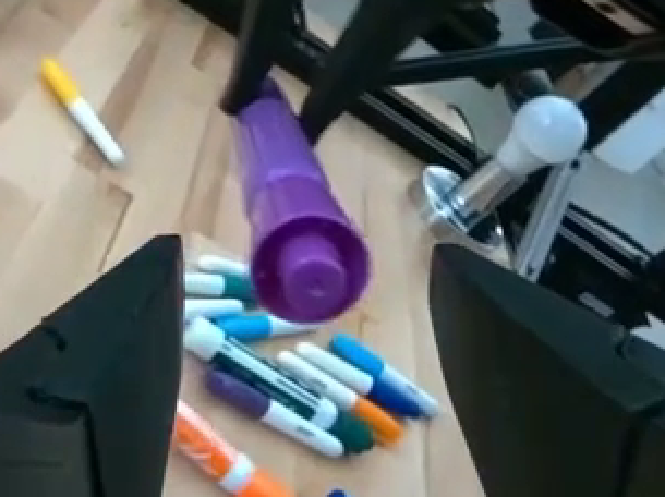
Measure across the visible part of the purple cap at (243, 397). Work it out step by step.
Real size ~ 3.5 cm
Opposite edges: (205, 378), (266, 408)
Size in the image = sqrt((266 - 205)**2 + (408 - 378)**2) = 68 px
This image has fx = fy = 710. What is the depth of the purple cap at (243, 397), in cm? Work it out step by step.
Depth = focal length * real size / size in the image = 710 * 3.5 / 68 = 36.5 cm
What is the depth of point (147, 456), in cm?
8.2
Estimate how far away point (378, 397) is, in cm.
42.8
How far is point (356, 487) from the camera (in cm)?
37.4
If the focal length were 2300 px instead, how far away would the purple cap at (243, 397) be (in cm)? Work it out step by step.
Depth = focal length * real size / size in the image = 2300 * 3.5 / 68 = 118.4 cm
